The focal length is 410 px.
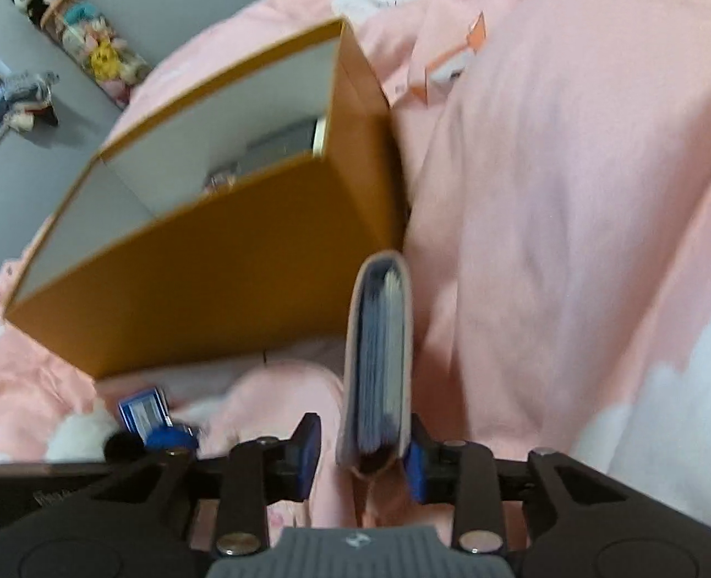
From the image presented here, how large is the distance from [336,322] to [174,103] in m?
0.261

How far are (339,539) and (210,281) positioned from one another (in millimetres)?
167

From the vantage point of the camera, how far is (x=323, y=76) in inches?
12.14

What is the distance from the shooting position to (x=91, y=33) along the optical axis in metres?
1.364

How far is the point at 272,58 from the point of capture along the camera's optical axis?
0.954 ft

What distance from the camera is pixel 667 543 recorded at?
0.133 feet

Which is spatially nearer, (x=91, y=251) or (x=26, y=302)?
(x=26, y=302)

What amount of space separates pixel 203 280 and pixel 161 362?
0.108 meters

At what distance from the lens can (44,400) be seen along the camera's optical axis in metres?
0.320

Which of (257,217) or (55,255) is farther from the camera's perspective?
(55,255)

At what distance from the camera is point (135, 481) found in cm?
6.8

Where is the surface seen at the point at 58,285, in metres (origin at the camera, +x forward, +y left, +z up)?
(0.197, 0.177, 0.006)

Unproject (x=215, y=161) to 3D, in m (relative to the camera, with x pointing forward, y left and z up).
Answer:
(0.376, 0.138, 0.128)

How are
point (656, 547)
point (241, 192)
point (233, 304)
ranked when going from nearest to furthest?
point (656, 547)
point (241, 192)
point (233, 304)

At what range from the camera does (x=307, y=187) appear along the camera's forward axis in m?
0.156

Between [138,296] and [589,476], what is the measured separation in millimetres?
222

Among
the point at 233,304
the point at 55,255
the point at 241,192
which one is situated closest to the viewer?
the point at 241,192

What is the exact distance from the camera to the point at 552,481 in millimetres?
68

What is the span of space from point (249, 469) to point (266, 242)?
11.7cm

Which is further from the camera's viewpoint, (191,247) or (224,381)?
(224,381)

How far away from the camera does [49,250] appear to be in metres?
0.296

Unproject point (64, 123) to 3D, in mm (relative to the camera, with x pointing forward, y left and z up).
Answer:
(1422, 1341, 791)

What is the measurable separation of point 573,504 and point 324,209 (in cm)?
13.9
